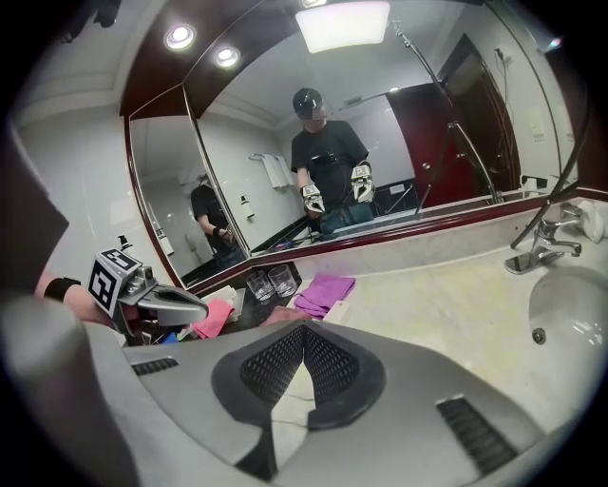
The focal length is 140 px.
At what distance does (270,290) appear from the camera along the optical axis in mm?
529

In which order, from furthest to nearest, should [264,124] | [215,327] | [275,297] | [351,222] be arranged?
[264,124], [351,222], [275,297], [215,327]

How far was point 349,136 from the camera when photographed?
2.649 feet

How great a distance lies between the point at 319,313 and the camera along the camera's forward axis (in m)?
0.343

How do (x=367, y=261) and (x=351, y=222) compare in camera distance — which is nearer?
(x=367, y=261)

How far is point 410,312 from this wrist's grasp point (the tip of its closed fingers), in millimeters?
282

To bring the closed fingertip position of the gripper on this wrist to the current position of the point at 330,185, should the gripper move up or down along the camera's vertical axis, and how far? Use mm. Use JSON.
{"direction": "up", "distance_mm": 487}

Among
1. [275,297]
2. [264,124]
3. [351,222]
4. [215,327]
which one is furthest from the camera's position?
[264,124]

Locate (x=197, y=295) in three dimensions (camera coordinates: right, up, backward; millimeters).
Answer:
(-522, -233, -576)

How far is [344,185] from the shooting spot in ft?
3.021

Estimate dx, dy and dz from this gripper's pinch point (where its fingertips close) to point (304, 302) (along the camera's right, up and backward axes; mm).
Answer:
(4, -112, -299)

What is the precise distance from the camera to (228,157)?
935 mm

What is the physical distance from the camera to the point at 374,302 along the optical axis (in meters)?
0.316

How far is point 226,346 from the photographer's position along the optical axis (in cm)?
5.6

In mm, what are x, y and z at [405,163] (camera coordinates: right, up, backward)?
(1494, 1258, -1713)

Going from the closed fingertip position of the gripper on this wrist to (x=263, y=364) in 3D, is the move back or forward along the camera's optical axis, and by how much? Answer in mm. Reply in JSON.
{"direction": "back", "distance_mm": 48}

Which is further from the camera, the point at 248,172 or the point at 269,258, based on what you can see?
the point at 248,172

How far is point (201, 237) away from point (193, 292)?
4.500 ft

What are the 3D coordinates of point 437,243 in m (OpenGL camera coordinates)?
(0.352, 0.011, -0.302)

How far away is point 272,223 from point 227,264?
543 mm

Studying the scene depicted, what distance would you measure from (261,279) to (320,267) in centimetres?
21.7

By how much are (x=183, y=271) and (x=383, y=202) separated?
3031mm

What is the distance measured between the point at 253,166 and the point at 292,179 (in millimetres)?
532

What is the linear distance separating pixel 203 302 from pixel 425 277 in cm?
49.3

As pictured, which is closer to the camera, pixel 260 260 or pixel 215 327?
pixel 215 327

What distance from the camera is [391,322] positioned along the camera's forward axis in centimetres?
24.8

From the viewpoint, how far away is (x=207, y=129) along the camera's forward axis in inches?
30.38
